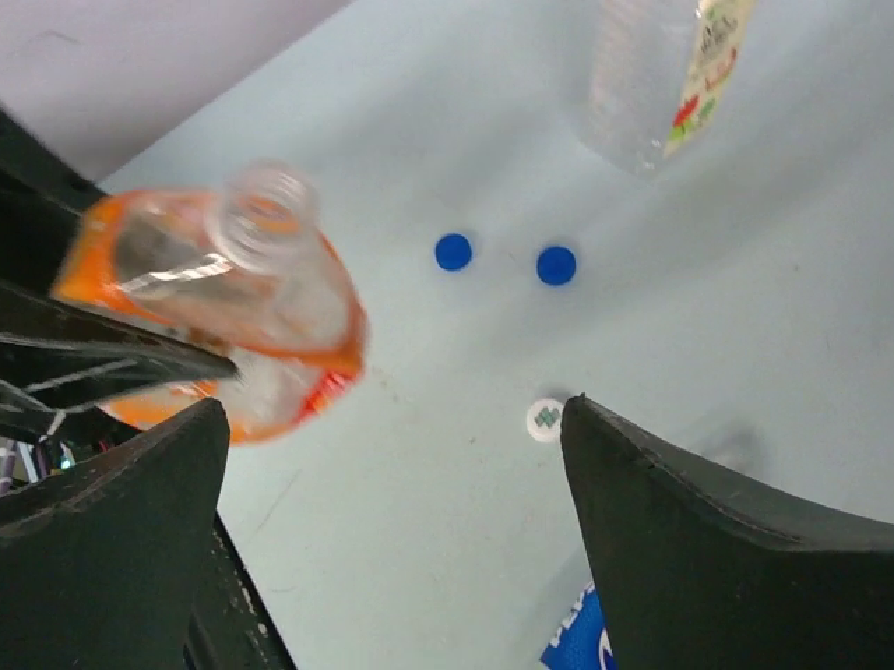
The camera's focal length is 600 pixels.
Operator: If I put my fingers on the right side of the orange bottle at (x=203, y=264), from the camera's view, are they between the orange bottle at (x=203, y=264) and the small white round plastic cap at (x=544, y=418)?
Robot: yes
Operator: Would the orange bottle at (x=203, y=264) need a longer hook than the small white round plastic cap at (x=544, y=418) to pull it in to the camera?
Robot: no
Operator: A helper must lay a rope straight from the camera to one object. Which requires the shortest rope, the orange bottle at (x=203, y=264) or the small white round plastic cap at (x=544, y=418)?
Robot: the orange bottle
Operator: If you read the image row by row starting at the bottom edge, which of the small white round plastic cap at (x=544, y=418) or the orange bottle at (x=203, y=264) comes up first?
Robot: the small white round plastic cap
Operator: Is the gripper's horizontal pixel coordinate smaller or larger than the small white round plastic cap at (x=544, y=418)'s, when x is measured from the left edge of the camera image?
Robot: smaller
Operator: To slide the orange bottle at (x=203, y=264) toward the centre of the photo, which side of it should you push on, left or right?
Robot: left
